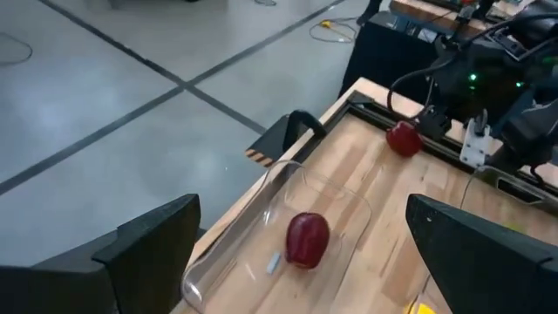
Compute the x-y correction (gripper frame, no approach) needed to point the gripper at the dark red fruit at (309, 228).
1.2 in right and 7.4 in down in the gripper's own frame.
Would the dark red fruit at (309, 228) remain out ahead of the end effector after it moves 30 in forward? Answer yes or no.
No.
